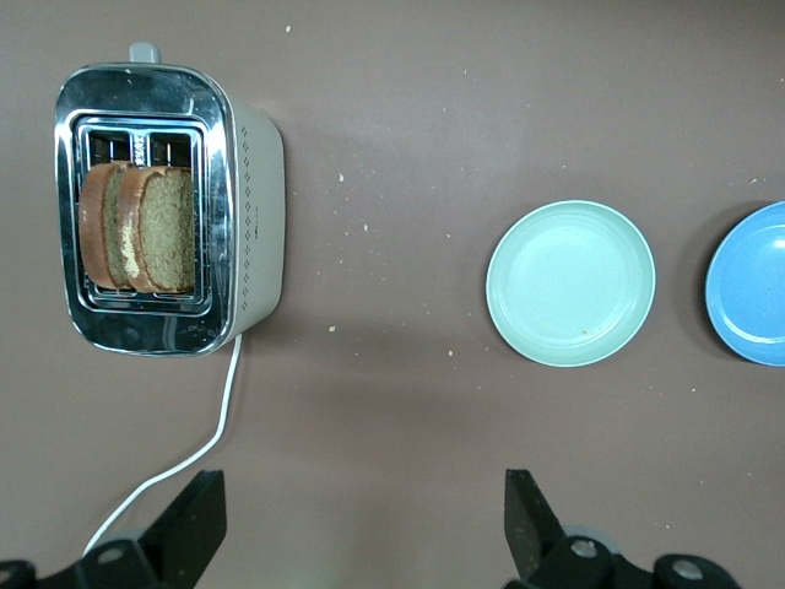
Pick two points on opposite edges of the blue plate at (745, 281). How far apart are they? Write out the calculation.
Real size ~ 16.5 cm
Opposite edges: (745, 219), (745, 357)
Size in pixels = 357 - 219 = 138 px
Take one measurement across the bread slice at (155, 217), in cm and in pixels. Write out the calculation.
Real size ~ 10.0 cm
Opposite edges: (155, 167), (155, 292)
Size in pixels = 292 - 167 = 125 px
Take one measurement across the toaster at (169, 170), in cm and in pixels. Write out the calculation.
Real size ~ 24.2 cm
Opposite edges: (166, 66), (175, 355)
Size in pixels = sqrt((175 - 166)**2 + (355 - 66)**2) = 289 px
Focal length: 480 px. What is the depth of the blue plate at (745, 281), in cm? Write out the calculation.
Depth = focal length * real size / size in pixels = 480 * 16.5 / 138 = 57.4 cm
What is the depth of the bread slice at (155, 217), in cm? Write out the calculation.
Depth = focal length * real size / size in pixels = 480 * 10.0 / 125 = 38.4 cm
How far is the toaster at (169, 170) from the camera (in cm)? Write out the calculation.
Depth = focal length * real size / size in pixels = 480 * 24.2 / 289 = 40.2 cm
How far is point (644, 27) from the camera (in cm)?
52.7
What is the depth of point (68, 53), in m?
0.552
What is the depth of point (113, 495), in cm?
64.6
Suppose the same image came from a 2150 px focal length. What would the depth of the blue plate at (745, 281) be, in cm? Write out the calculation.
Depth = focal length * real size / size in pixels = 2150 * 16.5 / 138 = 257.1 cm
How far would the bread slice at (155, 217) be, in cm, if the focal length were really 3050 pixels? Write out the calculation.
Depth = focal length * real size / size in pixels = 3050 * 10.0 / 125 = 244.0 cm
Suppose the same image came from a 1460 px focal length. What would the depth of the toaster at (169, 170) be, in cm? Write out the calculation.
Depth = focal length * real size / size in pixels = 1460 * 24.2 / 289 = 122.3 cm
